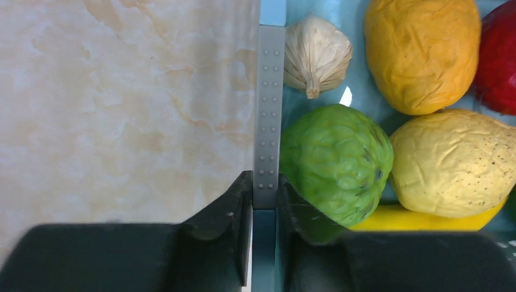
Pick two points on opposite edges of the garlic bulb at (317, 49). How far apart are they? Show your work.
Actual size ~ 4.6 cm
Endpoints: (316, 97), (319, 17)
Apparent size = sqrt((319 - 316)**2 + (97 - 17)**2) = 80 px
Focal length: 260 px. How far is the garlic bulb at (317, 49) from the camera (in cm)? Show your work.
Distance = focal length * actual size / apparent size = 260 * 4.6 / 80 = 14.9 cm
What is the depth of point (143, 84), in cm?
18.5
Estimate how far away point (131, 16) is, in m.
0.18
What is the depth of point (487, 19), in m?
0.17
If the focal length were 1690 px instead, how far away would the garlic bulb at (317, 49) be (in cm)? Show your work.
Distance = focal length * actual size / apparent size = 1690 * 4.6 / 80 = 97.2 cm
